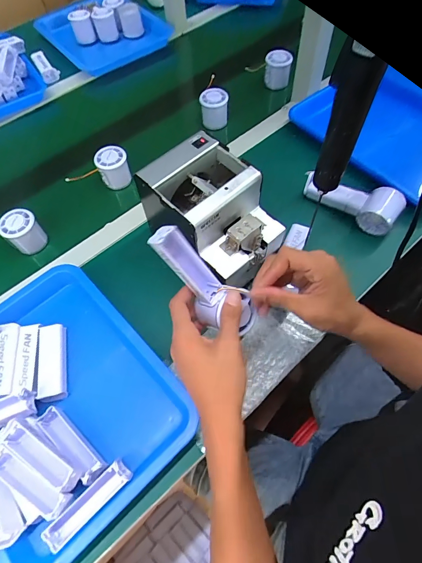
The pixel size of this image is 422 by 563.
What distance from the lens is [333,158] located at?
39.4 cm

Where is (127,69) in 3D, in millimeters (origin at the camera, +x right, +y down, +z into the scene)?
(-208, -526, 836)

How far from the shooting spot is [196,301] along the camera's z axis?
1.340 feet

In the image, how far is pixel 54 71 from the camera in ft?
2.771

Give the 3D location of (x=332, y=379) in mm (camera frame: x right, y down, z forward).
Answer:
(252, 205, 701)

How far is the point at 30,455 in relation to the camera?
40.3 cm

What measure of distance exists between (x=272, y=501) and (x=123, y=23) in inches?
45.49

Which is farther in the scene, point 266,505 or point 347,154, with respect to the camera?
point 266,505

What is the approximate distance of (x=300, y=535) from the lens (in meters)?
0.330

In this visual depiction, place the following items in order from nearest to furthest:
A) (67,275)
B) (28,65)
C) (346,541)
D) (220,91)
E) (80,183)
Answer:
(346,541), (67,275), (80,183), (220,91), (28,65)

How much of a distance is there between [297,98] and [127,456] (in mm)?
724

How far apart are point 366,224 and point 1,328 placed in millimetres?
595

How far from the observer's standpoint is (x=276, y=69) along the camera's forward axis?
0.772 m

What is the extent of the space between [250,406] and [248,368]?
5.0cm

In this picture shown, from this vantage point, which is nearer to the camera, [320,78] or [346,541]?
[346,541]

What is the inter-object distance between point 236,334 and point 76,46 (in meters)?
1.062

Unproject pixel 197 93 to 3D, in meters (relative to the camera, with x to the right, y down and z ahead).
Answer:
(-0.034, -0.472, 0.848)

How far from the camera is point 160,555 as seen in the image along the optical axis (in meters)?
0.891

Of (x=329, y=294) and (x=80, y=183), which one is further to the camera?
(x=80, y=183)

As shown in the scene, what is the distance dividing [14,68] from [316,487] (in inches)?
41.61

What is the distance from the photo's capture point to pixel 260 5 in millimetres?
1295

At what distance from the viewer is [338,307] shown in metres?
0.358

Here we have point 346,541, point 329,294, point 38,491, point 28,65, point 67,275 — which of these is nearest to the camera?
point 346,541
